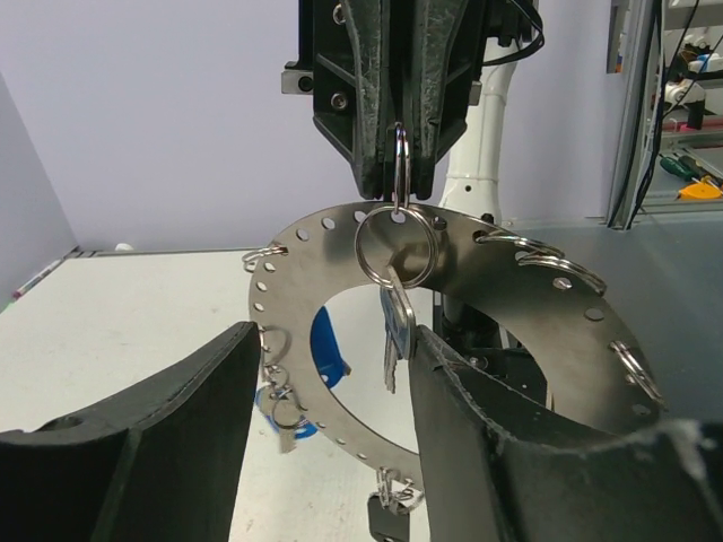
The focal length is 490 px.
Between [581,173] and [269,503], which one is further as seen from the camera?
[581,173]

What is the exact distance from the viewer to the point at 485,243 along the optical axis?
0.128 metres

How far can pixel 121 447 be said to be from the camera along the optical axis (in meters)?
0.061

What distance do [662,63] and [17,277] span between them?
1.101 meters

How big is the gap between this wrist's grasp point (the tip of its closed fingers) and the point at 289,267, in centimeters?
2.4

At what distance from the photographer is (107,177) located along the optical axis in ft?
3.046

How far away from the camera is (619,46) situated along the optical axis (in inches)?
28.02

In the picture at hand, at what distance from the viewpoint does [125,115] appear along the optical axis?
85.8 cm

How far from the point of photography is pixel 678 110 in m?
1.174

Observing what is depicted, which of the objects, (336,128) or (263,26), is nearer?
(336,128)

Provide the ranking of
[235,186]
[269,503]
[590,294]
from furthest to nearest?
1. [235,186]
2. [269,503]
3. [590,294]

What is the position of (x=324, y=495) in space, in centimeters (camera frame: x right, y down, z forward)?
(-3.3, 20.4, 43.9)

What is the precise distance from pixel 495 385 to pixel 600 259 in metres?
0.717

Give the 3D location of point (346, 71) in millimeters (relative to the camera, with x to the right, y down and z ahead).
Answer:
(-6, -71, 175)

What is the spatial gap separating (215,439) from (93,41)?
35.98 inches

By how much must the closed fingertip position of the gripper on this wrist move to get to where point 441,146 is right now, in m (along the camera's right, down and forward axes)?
(0.034, -0.058, 0.007)

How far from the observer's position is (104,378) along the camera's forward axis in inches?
24.24

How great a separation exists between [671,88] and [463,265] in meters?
1.287

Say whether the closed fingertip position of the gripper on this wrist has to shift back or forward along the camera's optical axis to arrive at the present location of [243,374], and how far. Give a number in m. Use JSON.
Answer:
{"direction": "back", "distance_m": 0.024}

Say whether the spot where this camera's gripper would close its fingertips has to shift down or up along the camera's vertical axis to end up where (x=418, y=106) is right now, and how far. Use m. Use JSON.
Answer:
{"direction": "up", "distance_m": 0.063}

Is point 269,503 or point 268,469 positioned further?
point 268,469

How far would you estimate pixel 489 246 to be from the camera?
0.418 feet

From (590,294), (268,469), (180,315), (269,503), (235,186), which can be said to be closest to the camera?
(590,294)

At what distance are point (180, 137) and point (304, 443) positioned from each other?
61.7 cm

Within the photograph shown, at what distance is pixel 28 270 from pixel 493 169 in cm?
86.4

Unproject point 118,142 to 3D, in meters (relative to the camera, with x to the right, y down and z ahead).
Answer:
(-0.449, -0.236, 0.888)

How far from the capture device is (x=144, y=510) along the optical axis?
67 millimetres
